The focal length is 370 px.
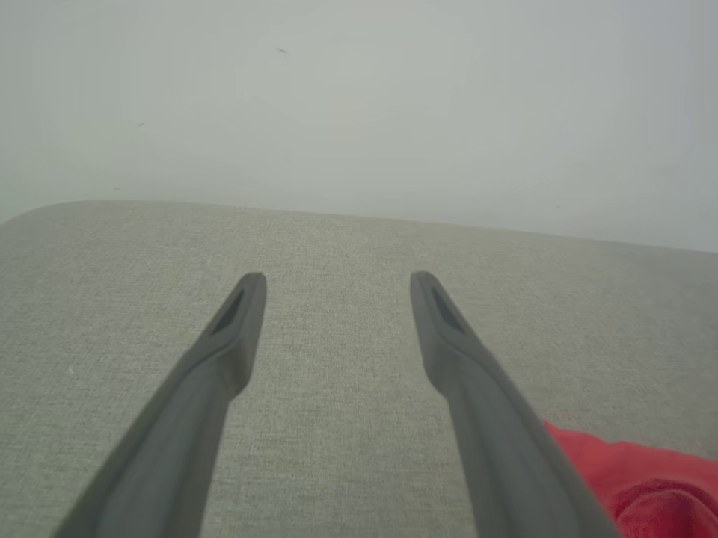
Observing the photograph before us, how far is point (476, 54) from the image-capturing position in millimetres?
494

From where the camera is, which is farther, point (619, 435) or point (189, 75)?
point (189, 75)

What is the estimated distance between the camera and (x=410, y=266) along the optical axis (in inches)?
14.04

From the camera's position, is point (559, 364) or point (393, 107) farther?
point (393, 107)

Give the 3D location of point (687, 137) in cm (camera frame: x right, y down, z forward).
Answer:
(53.1, -21.2, 57.3)

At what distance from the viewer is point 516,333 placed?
293 millimetres

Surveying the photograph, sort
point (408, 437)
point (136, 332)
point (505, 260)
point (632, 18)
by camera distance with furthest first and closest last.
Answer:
point (632, 18)
point (505, 260)
point (136, 332)
point (408, 437)

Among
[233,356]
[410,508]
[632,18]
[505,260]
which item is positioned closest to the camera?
[233,356]

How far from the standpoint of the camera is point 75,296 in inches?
10.69

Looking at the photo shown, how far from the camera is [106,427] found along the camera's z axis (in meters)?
0.194

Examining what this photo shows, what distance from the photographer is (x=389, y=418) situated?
0.221 metres

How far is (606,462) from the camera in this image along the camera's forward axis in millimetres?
212

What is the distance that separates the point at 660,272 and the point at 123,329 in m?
0.533

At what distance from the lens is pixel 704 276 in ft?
1.375

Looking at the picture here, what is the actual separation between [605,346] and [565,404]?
84 millimetres

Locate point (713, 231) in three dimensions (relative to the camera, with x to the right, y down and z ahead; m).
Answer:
(0.668, -0.071, 0.673)

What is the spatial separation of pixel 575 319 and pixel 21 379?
15.95 inches

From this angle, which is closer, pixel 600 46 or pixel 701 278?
pixel 701 278

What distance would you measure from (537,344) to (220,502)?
0.239 m

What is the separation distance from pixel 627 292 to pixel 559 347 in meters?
0.142

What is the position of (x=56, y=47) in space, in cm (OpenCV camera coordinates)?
(-41.7, -30.5, 46.3)

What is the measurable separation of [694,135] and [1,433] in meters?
0.882

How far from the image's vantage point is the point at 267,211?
0.456 metres
